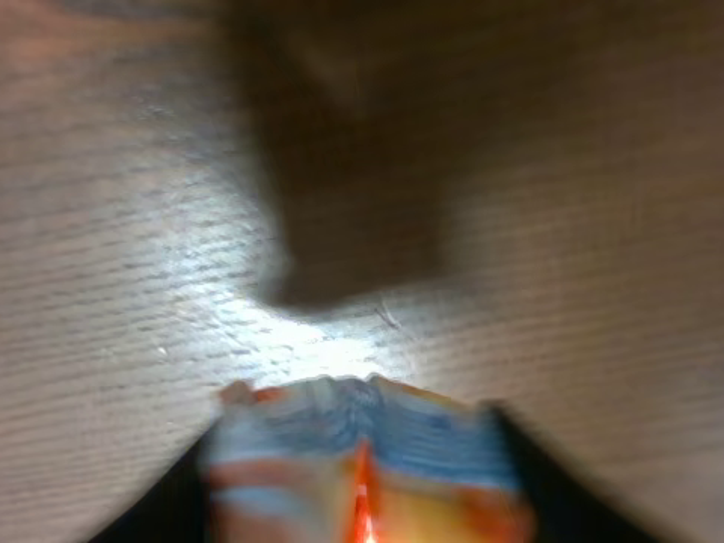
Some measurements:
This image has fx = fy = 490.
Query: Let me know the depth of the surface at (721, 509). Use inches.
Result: 7.9
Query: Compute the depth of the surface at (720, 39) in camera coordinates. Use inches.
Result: 4.5
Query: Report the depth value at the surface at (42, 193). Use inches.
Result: 4.4
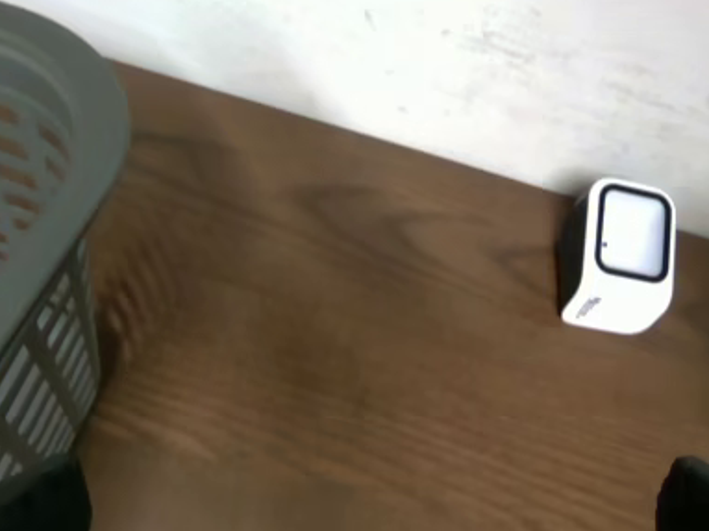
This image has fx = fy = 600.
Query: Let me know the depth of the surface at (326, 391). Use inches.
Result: 19.2
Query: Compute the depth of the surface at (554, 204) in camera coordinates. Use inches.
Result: 25.0
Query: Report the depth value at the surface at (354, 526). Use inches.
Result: 17.3
